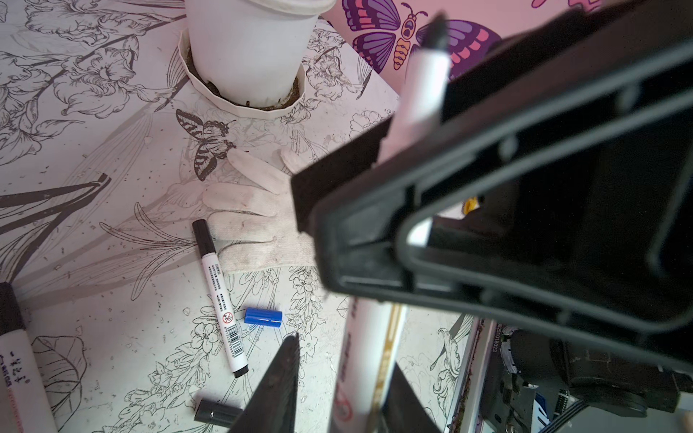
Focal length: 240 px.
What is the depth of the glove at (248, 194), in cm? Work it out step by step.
Real span ~ 13.5 cm
Edges: (235, 149), (270, 267)
Span in the image = sqrt((270 - 235)**2 + (267 - 149)**2) = 123 px
Depth = focal length * real span / span in the image = 240 * 13.5 / 123 = 26.3 cm
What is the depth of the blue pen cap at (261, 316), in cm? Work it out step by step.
Real span ~ 3.3 cm
Edges: (245, 315), (281, 319)
Span in the image = sqrt((281 - 245)**2 + (319 - 315)**2) = 36 px
Depth = focal length * real span / span in the image = 240 * 3.3 / 36 = 22.0 cm
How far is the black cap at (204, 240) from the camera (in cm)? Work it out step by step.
Real span ~ 3.3 cm
Edges: (197, 219), (208, 253)
Span in the image = sqrt((208 - 197)**2 + (253 - 219)**2) = 36 px
Depth = focal length * real span / span in the image = 240 * 3.3 / 36 = 22.0 cm
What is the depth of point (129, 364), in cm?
18.9
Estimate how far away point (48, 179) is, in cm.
21.1
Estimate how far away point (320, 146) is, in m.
0.353
